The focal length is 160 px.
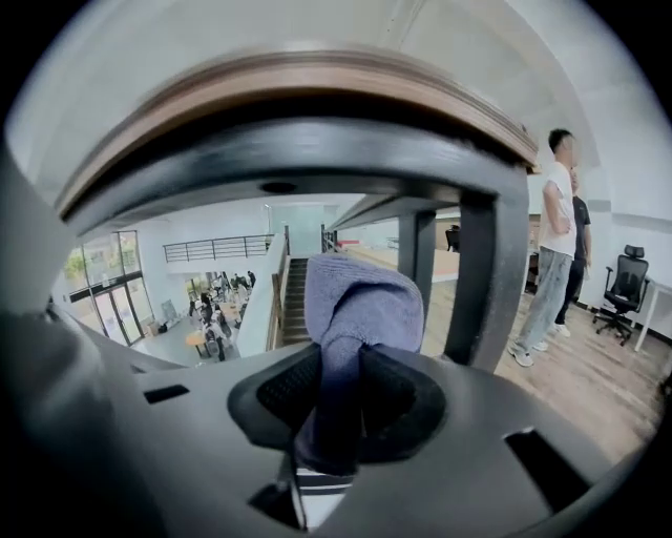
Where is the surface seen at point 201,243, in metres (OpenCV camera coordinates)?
(-5.989, -0.945, 5.711)

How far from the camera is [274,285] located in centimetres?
421.3

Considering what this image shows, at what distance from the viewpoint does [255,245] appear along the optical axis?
6204mm

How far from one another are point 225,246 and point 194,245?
1.605 metres

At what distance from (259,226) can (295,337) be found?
4.722 m

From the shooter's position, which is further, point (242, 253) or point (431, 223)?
point (242, 253)

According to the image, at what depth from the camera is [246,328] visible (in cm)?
245.2

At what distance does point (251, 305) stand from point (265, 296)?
28.42 inches

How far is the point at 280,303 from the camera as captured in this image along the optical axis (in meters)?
4.420

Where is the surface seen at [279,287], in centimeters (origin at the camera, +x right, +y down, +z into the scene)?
(-168.3, 66.6, 448.6)

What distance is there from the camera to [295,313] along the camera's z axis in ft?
14.908

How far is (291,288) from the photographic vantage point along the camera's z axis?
16.934ft

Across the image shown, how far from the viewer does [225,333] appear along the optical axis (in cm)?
438.1

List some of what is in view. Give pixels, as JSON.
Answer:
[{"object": "dark metal post", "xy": [494, 283]}, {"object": "blue-grey knitted cloth", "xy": [361, 306]}]

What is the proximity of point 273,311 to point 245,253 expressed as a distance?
3.504 metres

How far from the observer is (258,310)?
3088 mm
